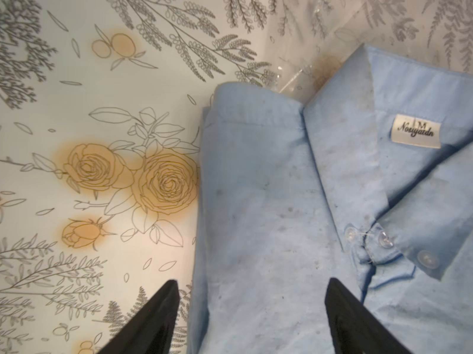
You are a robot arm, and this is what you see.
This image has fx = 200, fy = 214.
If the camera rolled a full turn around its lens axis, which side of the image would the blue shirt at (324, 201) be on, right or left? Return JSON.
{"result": "right"}
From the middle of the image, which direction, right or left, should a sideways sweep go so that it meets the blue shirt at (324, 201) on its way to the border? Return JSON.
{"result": "right"}
